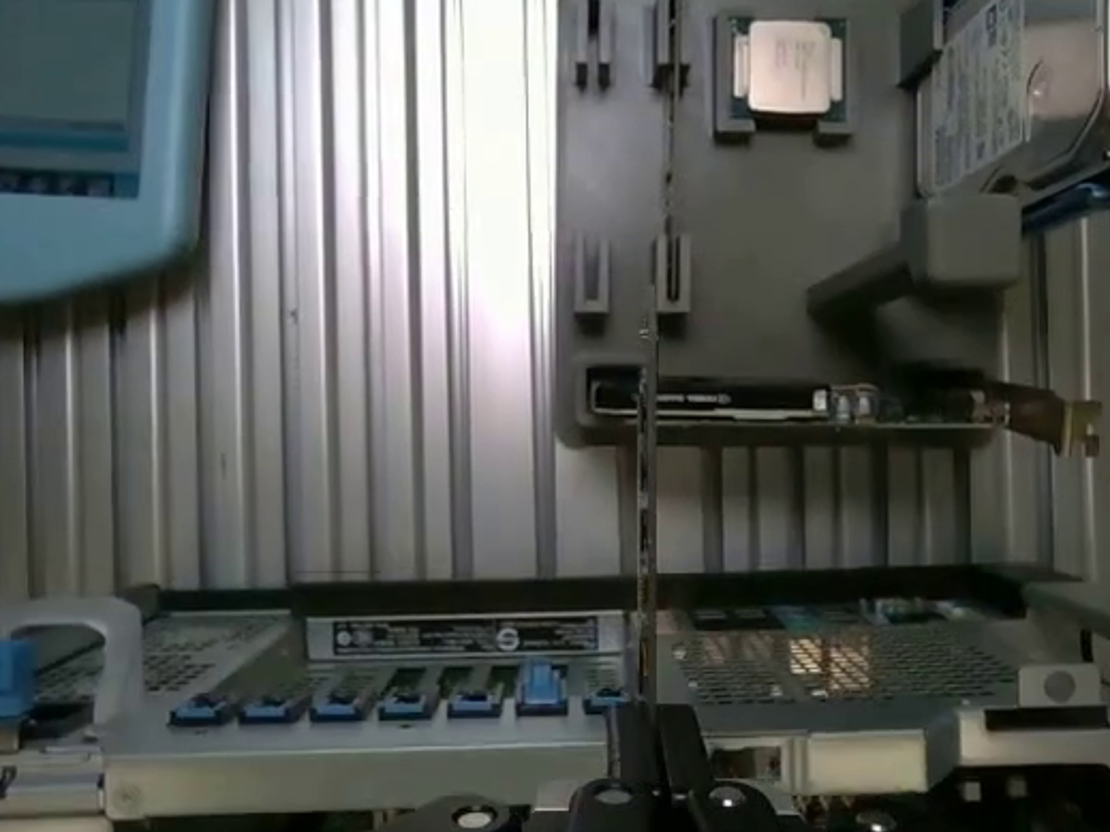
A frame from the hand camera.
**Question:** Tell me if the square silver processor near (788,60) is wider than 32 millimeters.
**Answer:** yes

